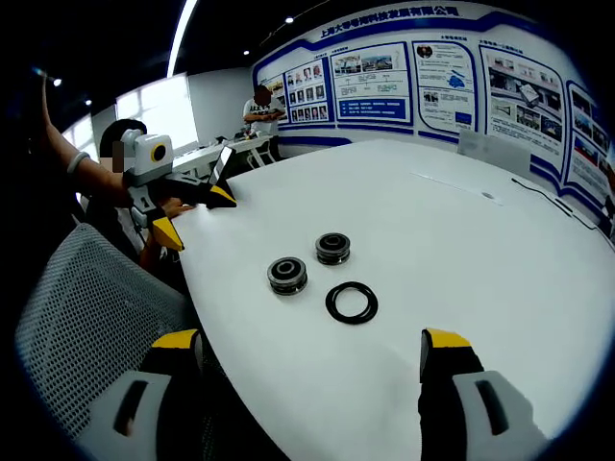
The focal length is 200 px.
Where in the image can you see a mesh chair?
(86, 327)

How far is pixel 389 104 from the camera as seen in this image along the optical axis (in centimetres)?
182.5

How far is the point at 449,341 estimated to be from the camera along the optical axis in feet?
0.243

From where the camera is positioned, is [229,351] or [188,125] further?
[188,125]

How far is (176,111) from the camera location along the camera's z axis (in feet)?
8.818

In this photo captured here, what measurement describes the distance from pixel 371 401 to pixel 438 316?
10.1 centimetres

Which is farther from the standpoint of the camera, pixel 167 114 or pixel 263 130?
pixel 167 114

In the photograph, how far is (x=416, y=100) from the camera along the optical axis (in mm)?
1564

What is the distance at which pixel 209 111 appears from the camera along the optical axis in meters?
3.077

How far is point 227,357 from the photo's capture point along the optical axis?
0.477 ft

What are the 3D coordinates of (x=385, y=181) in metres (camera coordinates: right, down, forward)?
(0.177, -0.133, 0.448)

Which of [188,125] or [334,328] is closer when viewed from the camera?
[334,328]

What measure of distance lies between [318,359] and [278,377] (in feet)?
0.117

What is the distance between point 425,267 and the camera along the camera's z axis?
0.210 m

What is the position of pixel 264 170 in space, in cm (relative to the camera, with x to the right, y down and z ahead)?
(-15.7, -22.9, 65.0)

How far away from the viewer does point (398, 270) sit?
8.40 inches

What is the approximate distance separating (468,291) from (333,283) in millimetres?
154

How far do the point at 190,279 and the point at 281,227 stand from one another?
0.159m
